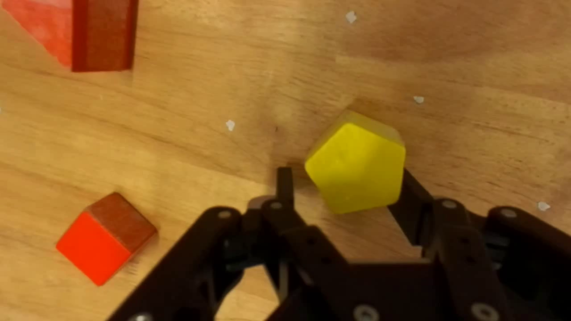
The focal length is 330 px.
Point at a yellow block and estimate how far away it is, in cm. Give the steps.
Position in the image: (355, 170)
Endpoints: (338, 213), (376, 120)
Size in pixels = √((376 - 338)² + (213 - 120)²) = 100 px
True size ≈ 4.6 cm
Distance from the camera = focal length × true size / size in pixels = 330 × 4.6 / 100 = 15.2 cm
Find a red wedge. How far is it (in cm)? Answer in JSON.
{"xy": [84, 35], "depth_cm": 14.2}
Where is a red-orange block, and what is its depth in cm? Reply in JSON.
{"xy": [107, 241], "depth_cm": 17.7}
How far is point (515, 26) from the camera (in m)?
0.146
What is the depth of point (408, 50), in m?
0.153
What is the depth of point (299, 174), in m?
0.178
